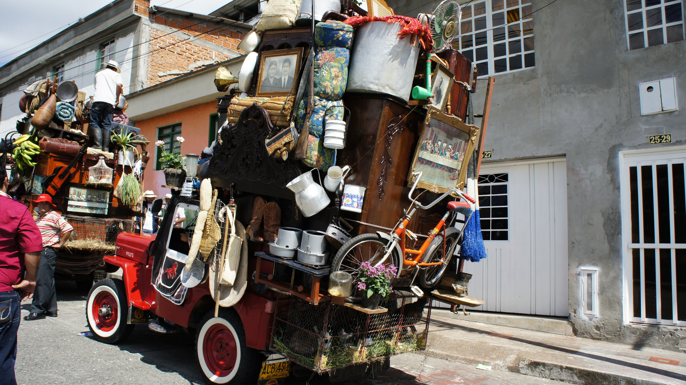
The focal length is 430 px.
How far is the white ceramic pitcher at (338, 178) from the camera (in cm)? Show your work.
Opposite edges: (346, 165), (328, 190)
Physical size ≈ 29.4 cm
Size in pixels = √((346 − 328)² + (190 − 165)²) = 31 px
Distance = focal length × physical size / size in pixels = 430 × 29.4 / 31 = 407.8 cm
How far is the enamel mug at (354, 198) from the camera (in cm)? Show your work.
Opposite edges: (355, 185), (350, 211)
Physical size ≈ 24.5 cm
Size in pixels = √((355 − 350)² + (211 − 185)²) = 26 px
Distance = focal length × physical size / size in pixels = 430 × 24.5 / 26 = 405.2 cm
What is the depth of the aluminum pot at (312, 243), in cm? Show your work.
Opposite edges: (298, 247), (326, 247)
Physical size ≈ 24.7 cm
Size in pixels = 326 − 298 = 28 px
Distance = focal length × physical size / size in pixels = 430 × 24.7 / 28 = 379.3 cm
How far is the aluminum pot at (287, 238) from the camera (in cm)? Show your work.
Opposite edges: (274, 239), (301, 239)
Physical size ≈ 24.6 cm
Size in pixels = 301 − 274 = 27 px
Distance = focal length × physical size / size in pixels = 430 × 24.6 / 27 = 391.8 cm
